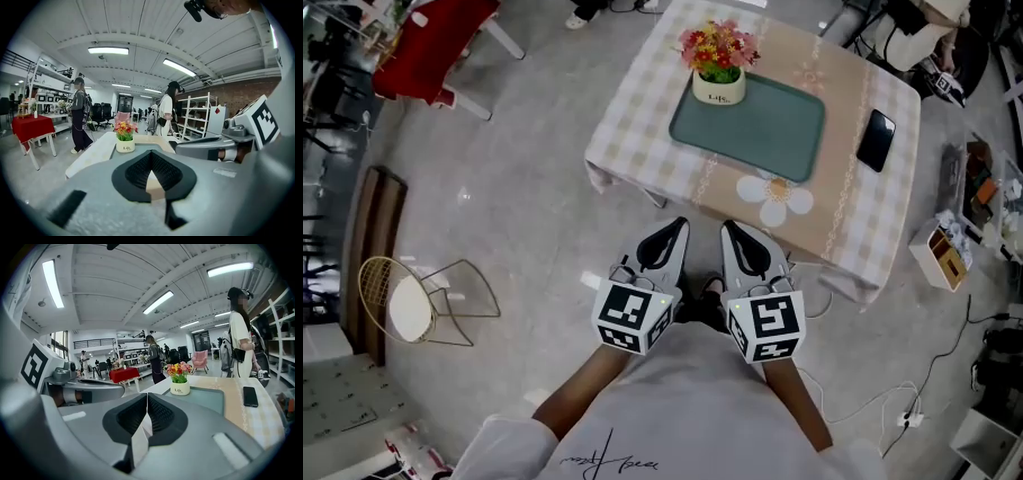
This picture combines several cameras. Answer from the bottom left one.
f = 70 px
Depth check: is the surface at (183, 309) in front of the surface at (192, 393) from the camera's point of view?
no
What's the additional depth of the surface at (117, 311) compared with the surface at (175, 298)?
1.1 feet
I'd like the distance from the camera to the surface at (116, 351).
8.5 feet
